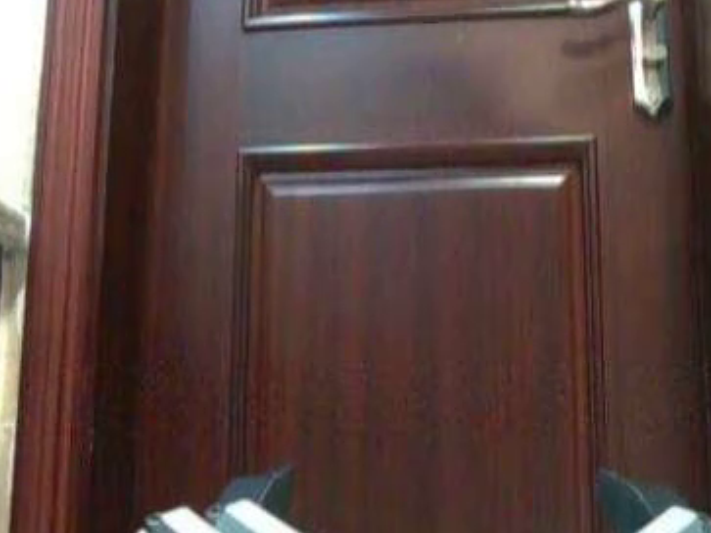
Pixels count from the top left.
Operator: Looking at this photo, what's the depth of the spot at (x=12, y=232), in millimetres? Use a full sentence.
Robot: The z-distance from the camera to the spot at (x=12, y=232) is 713 millimeters.
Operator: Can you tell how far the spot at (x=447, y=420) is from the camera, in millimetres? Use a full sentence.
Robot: From the lens, the spot at (x=447, y=420) is about 720 millimeters away.
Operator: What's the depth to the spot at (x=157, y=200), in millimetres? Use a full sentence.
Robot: The spot at (x=157, y=200) appears at a camera distance of 832 millimeters.
